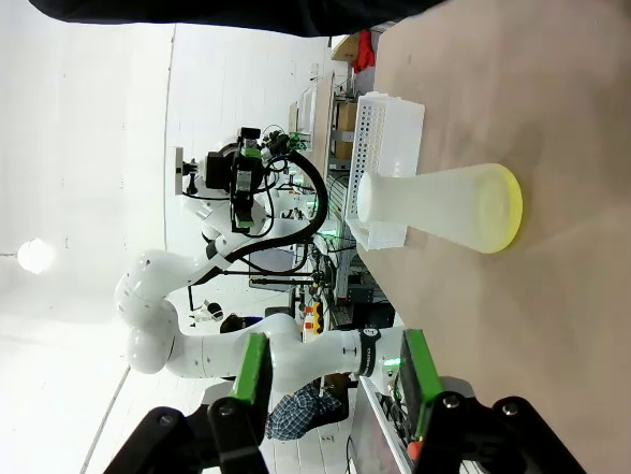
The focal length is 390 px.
the surface at (38, 399) depth (m):
2.69
3D distance between the surface at (27, 73) and the surface at (349, 57) (m):
3.83
nearest pick (the surface at (456, 253), the surface at (128, 197)):
surface at (456, 253)
distance between the surface at (101, 237) and the surface at (128, 197) (m):
0.60
depth at the surface at (27, 73) (m):
3.31
